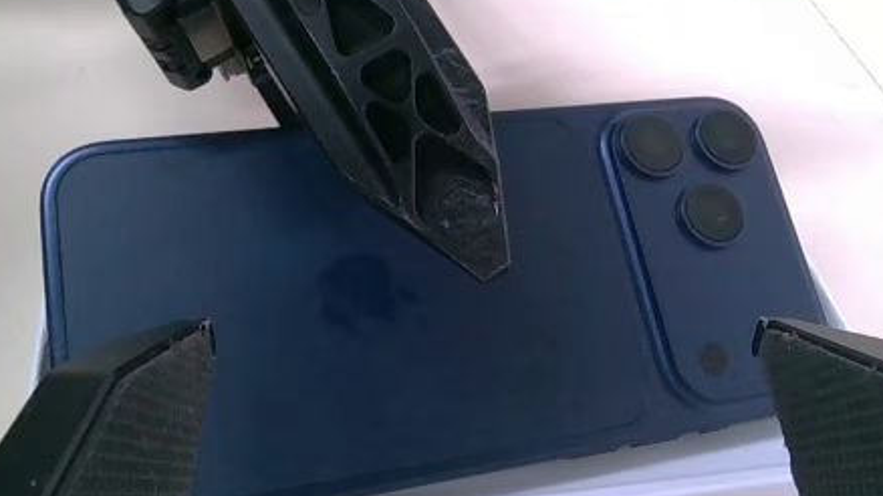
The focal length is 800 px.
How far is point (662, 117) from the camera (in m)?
0.19
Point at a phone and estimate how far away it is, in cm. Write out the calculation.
Position in the image: (684, 206)
Edges: (48, 344), (812, 287)
Span in the image = sqrt((812 - 48)**2 + (344 - 287)**2) = 766 px
True span ~ 16.1 cm
Distance from the camera = focal length * true span / span in the image = 800 * 16.1 / 766 = 16.8 cm
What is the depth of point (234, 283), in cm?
14.9
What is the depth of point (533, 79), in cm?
25.6
